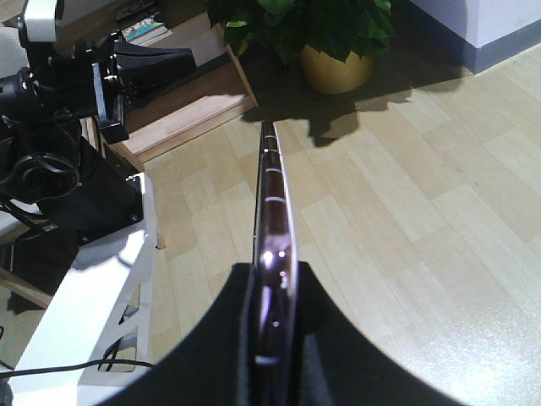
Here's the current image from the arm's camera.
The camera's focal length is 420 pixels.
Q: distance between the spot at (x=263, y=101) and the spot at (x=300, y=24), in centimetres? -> 54 cm.
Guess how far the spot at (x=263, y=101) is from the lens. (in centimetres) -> 188 cm.
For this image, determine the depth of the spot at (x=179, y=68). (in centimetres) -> 42 cm.
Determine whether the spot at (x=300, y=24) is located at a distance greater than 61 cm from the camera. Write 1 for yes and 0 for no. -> 1
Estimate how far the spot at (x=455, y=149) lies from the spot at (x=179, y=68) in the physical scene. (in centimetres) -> 122 cm.
